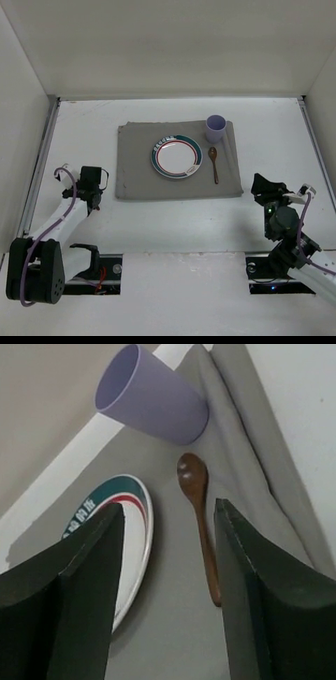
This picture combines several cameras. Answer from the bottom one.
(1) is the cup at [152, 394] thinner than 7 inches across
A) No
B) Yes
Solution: B) Yes
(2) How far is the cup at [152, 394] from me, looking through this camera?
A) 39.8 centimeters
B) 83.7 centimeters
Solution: A) 39.8 centimeters
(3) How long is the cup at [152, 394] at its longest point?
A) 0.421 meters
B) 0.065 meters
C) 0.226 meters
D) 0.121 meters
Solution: D) 0.121 meters
